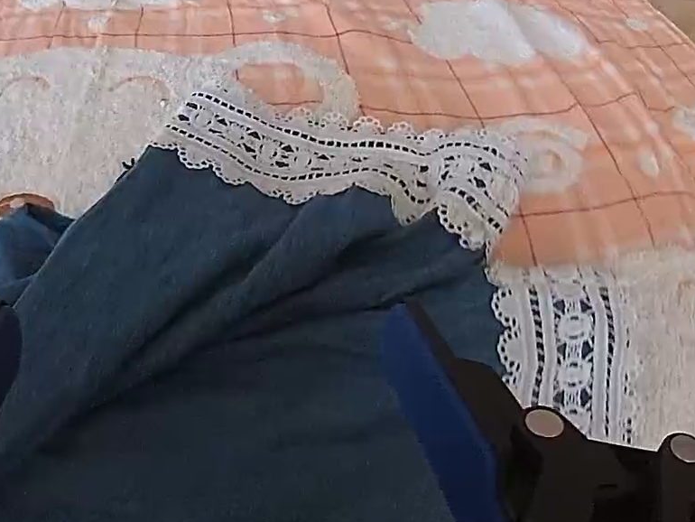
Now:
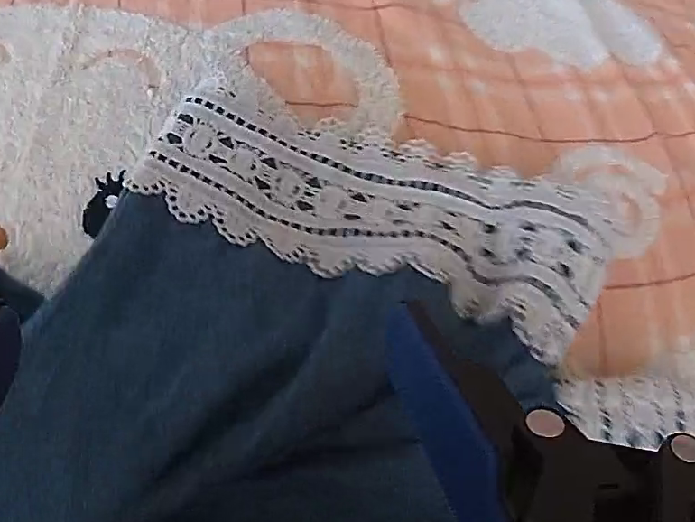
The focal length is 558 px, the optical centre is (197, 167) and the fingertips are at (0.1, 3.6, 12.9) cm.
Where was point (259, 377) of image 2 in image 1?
[246, 253]
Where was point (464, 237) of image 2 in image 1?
[402, 173]
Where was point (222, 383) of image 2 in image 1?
[219, 256]
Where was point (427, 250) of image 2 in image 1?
[370, 177]
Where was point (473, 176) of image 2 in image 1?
[410, 136]
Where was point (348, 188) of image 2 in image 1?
[314, 151]
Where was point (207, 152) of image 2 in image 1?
[208, 127]
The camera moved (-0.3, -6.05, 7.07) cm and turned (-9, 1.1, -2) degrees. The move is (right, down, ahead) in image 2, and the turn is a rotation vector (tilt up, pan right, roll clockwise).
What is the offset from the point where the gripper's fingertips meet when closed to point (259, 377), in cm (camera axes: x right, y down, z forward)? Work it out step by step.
In image 1: (246, 253)
Lens distortion: small
Without the rotation = (246, 253) rotated by (9, -1.1, 2) degrees = (233, 166)
Parallax in y = 166 − 377 = -211 px
Pixels from centre = 166 − 167 = -1 px
Depth = (focal length × move down − pixels from centre × move ahead) ÷ parallax = (558 × (-6.05) − (-1) × 7.07) ÷ (-211) = (-3375.9 − (-7.07)) ÷ (-211) = -3368.83 ÷ (-211) = 16.0 cm
Right of the camera ≈ 1.9 cm
Down from the camera ≈ 6.4 cm
Offset = (right, down, depth) − fingertips = (1.9, 6.4, 16.0) − (0.1, 3.6, 12.9) = (1.8, 2.8, 3.1) cm
Would closing now pinch that exact spot? no
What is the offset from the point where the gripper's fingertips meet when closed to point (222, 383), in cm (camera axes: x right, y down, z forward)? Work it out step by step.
In image 1: (219, 256)
Lens distortion: small
Without the rotation = (219, 256) rotated by (9, -1.1, 2) degrees = (206, 168)
Parallax in y = 168 − 383 = -215 px
Pixels from centre = 168 − 167 = 1 px
Depth = (focal length × move down − pixels from centre × move ahead) ÷ parallax = (558 × (-6.05) − 1 × 7.07) ÷ (-215) = (-3375.9 − 7.07) ÷ (-215) = -3382.97 ÷ (-215) = 15.7 cm
Right of the camera ≈ 0.8 cm
Down from the camera ≈ 6.5 cm
Offset = (right, down, depth) − fingertips = (0.8, 6.5, 15.7) − (0.1, 3.6, 12.9) = (0.7, 2.9, 2.8) cm
Would closing now pinch that exact spot? no
